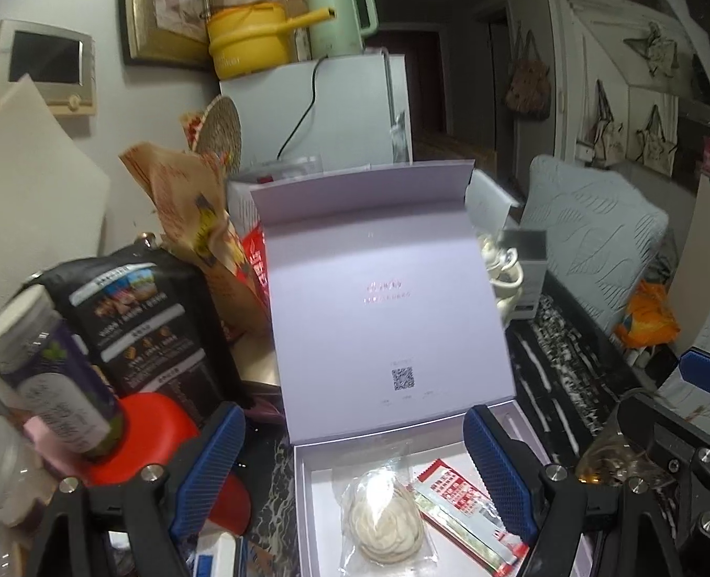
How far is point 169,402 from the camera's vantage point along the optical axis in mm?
205

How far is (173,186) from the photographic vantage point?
0.223m

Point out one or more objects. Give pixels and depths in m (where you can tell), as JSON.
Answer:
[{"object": "red container", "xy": [159, 424], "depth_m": 0.183}, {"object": "purple bottle", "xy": [54, 378]}, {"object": "black snack bag", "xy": [137, 325], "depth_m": 0.227}]

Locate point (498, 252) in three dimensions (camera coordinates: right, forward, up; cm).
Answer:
(16.8, 35.1, 4.5)

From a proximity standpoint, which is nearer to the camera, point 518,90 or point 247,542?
point 247,542

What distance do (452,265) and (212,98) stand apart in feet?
3.185

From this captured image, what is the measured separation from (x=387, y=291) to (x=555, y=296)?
39.0 centimetres

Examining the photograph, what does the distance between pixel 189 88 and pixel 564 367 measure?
1.048m

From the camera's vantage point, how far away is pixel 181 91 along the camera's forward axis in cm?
63.6

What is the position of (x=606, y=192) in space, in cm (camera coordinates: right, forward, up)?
(57.0, 54.4, 23.5)

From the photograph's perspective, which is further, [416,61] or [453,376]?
[416,61]

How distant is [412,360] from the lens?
0.290 meters

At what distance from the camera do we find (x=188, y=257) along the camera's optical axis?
0.256 meters

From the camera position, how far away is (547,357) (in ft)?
1.294

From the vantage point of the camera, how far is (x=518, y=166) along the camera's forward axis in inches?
84.19

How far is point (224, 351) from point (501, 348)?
276mm

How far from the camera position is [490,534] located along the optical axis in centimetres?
20.5

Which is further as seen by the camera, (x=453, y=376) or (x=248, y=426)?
(x=248, y=426)
